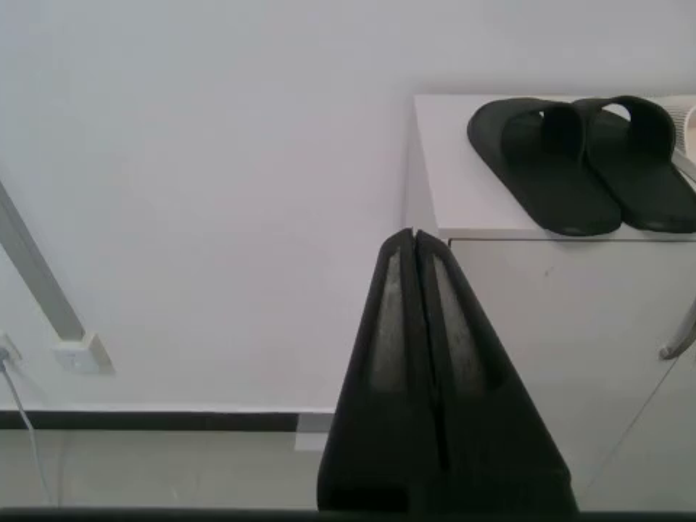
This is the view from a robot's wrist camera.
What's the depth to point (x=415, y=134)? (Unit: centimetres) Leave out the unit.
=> 54.7
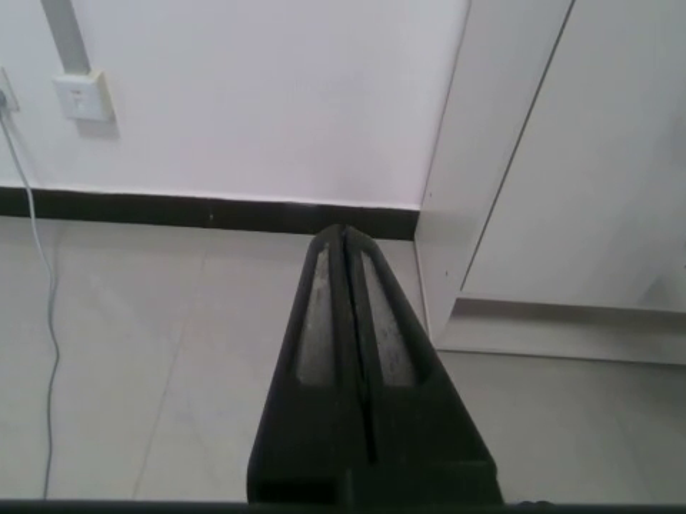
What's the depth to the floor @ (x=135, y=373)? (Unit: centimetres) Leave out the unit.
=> 68.9
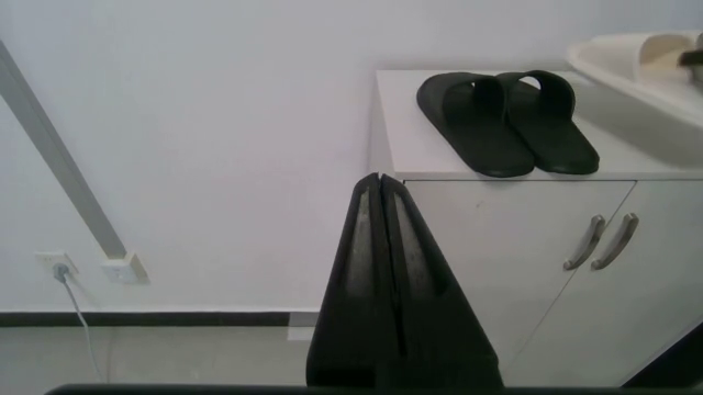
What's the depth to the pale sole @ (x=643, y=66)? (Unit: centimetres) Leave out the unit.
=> 36.3
